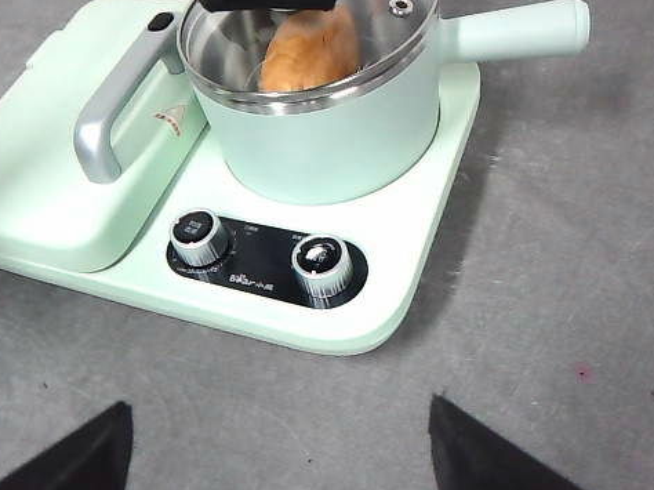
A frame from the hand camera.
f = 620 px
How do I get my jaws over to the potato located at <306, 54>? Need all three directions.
right: 0.017 m, then up: 0.059 m, then forward: 0.278 m
